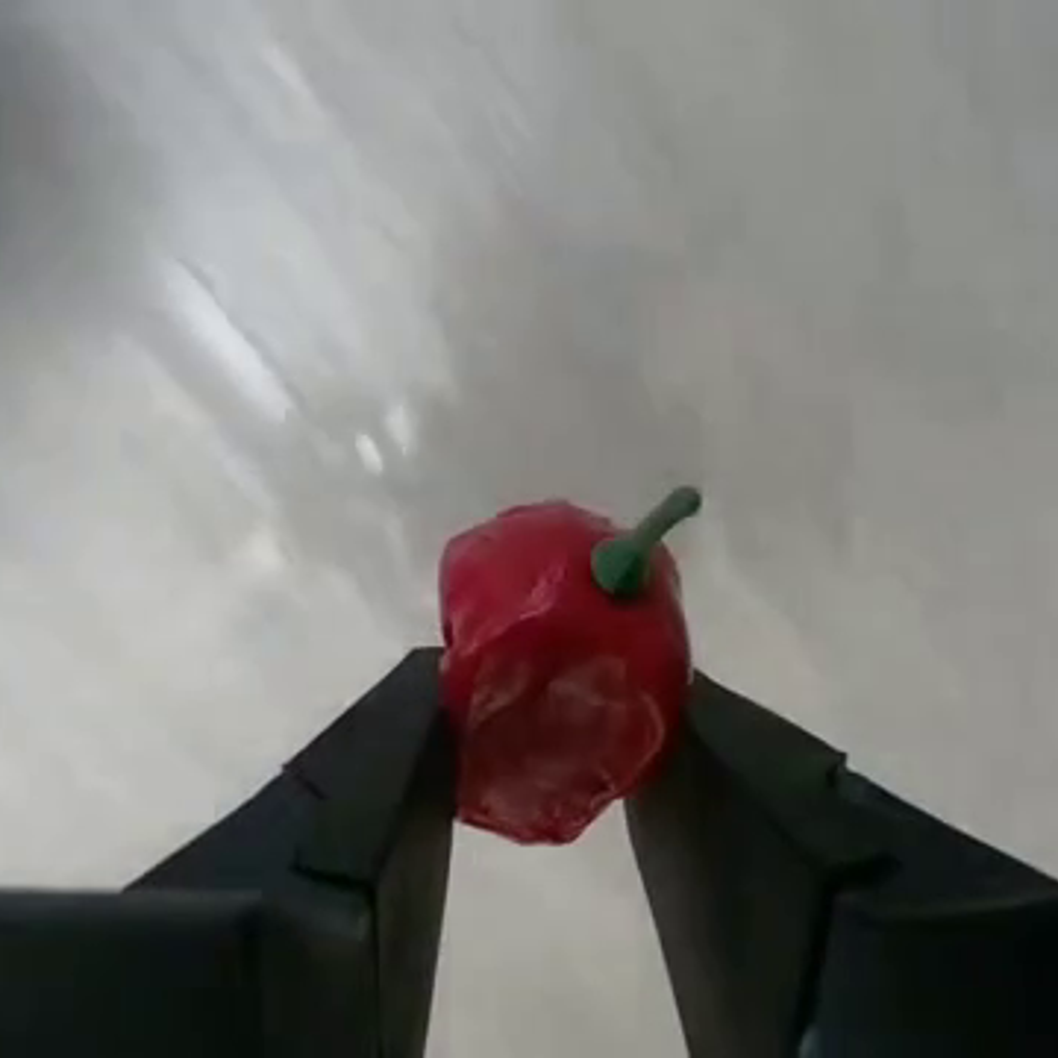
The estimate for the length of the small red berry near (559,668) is 34 millimetres.
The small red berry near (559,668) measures 23 millimetres across.
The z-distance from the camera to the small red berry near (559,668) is 87 millimetres.
